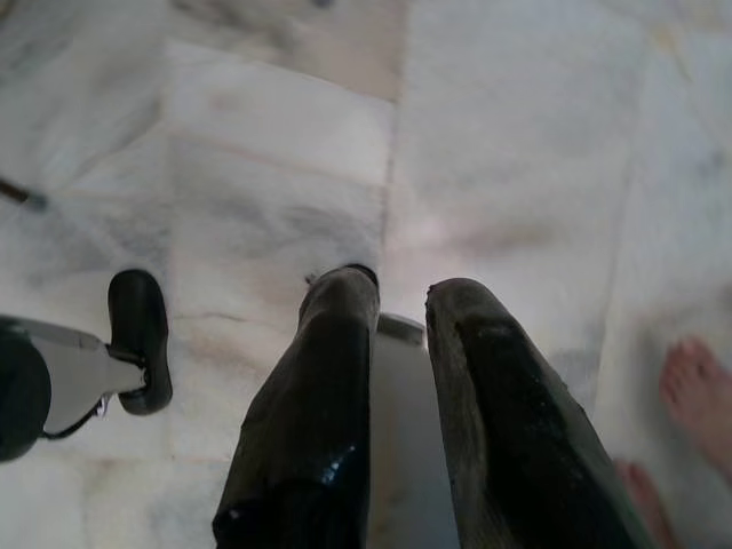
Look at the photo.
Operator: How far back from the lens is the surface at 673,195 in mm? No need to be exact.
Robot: 623 mm
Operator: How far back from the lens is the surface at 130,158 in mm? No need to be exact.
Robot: 604 mm
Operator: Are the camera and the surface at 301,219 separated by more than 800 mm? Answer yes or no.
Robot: no
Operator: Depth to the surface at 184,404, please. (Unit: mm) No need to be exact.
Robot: 634 mm
